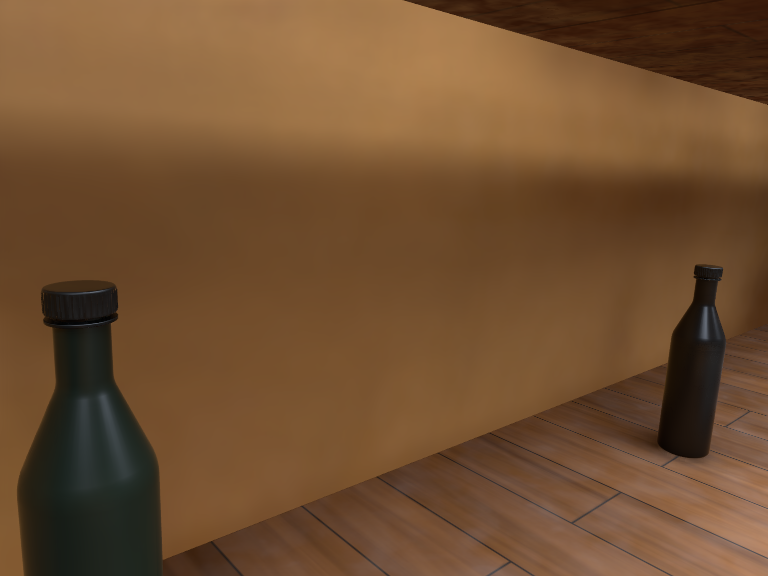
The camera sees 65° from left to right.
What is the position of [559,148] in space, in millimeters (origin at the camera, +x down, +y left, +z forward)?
(-230, -289, 990)

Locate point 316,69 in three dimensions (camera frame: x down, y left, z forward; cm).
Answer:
(-24.3, 7.5, 66.7)

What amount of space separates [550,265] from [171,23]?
2.323 feet

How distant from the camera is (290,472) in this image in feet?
2.431

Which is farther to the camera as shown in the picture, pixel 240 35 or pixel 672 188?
pixel 672 188

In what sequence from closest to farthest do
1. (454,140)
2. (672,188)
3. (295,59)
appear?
(295,59) → (454,140) → (672,188)

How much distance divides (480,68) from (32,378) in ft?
2.177

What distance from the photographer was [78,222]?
1.758ft

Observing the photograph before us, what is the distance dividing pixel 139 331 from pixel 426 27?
0.504 meters

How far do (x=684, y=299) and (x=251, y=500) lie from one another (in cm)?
114.4

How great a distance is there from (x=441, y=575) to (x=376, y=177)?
0.460 meters

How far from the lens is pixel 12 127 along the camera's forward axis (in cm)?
49.1

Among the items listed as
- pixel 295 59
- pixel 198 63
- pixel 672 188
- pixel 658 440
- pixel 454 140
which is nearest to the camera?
pixel 198 63

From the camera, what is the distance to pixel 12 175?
1.631ft

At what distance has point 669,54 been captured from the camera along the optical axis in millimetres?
720

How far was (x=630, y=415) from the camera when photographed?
80.7cm

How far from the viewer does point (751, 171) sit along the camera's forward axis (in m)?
1.556

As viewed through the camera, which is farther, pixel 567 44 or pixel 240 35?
pixel 567 44

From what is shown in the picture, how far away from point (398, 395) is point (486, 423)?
0.728 feet

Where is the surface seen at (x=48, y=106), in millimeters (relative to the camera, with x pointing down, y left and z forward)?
(-153, 282, 505)

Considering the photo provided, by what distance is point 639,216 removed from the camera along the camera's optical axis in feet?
3.961

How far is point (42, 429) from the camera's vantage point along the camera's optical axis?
245mm

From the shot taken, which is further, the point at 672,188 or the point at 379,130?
the point at 672,188
